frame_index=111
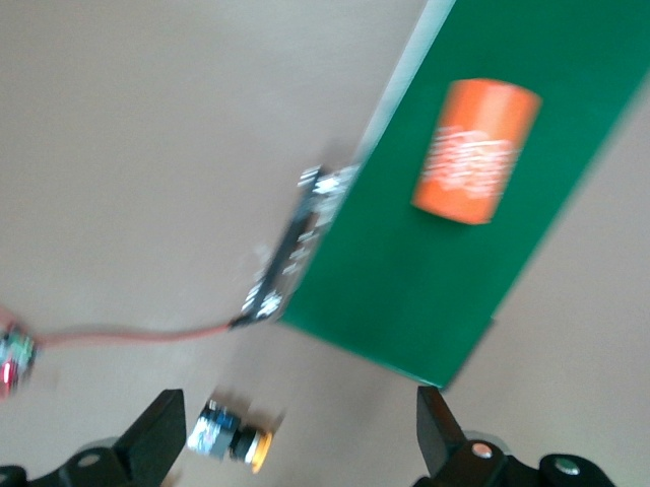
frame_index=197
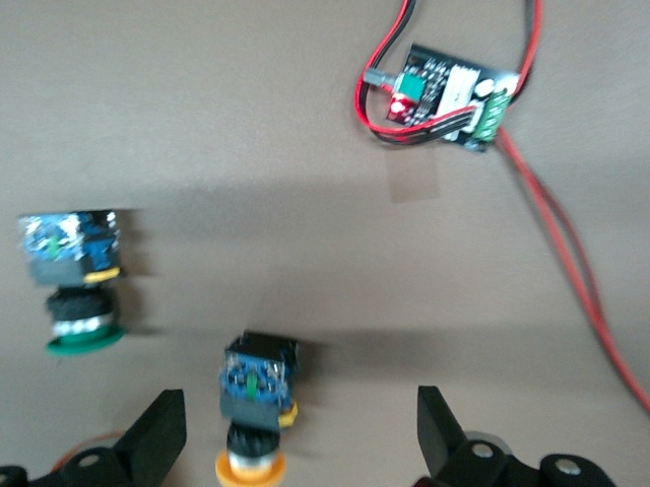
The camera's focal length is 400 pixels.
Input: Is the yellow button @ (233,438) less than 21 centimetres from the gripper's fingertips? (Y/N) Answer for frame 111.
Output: N
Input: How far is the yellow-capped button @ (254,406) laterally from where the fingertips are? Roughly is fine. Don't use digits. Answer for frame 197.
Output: left three centimetres
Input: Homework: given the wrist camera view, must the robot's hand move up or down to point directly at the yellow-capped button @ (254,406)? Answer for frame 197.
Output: down
